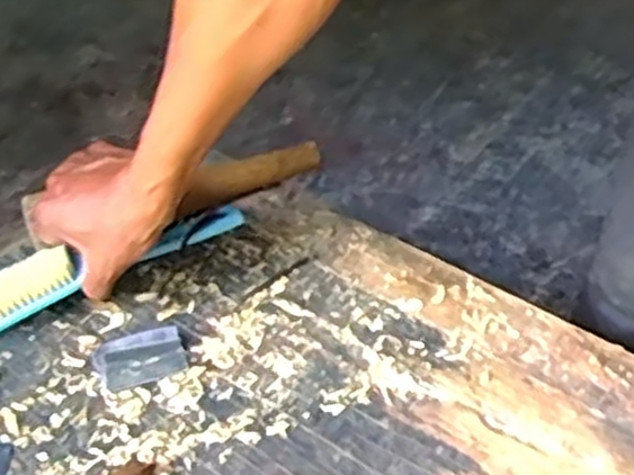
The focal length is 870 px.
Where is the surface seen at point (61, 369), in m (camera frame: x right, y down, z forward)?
(-0.198, 0.102, 0.677)

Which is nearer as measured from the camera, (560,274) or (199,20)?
(199,20)

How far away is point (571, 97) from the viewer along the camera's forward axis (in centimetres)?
201.1

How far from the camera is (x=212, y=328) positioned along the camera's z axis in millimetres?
711

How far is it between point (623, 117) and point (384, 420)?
142.2cm

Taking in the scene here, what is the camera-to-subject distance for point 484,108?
1.965m

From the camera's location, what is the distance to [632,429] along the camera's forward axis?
2.029ft

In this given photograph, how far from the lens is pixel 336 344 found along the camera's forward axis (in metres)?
0.692

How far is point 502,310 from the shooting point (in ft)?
2.353

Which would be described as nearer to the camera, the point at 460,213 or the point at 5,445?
the point at 5,445

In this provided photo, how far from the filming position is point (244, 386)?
66.2cm

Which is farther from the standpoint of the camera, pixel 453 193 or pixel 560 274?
pixel 453 193

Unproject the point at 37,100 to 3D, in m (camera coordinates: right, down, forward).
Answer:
(-0.617, -0.302, 1.937)

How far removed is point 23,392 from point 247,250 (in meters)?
0.225

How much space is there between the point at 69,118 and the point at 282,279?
1.262m

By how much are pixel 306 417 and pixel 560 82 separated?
1666mm

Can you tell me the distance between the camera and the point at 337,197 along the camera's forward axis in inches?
65.47

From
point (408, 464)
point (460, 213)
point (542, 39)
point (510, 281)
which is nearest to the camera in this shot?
point (408, 464)

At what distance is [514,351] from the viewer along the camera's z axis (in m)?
0.680

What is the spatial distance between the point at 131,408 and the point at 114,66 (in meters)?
1.487

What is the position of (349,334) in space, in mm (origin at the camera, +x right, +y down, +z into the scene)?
(26, 78, 700)

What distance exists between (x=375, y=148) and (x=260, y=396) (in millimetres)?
1209

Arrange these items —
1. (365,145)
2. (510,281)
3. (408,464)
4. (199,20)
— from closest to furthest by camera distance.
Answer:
(199,20)
(408,464)
(510,281)
(365,145)
